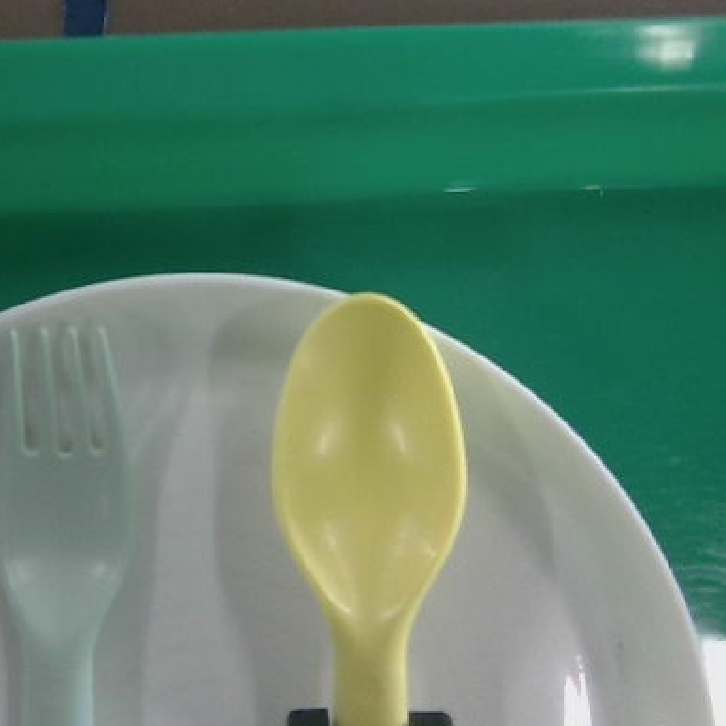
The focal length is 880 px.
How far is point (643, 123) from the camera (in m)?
0.166
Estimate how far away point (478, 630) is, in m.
0.173
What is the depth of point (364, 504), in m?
0.157
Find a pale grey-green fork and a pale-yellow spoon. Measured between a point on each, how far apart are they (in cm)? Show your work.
Pale grey-green fork: at (59, 553), depth ≈ 16.4 cm
Pale-yellow spoon: at (368, 468), depth ≈ 15.8 cm
Offset in the image plane ≈ 6.0 cm
Depth offset = 16.4 - 15.8 = 0.6 cm
Total distance = √(offset in the image plane² + depth offset²) = √(6.0² + 0.6²) = 6.0 cm
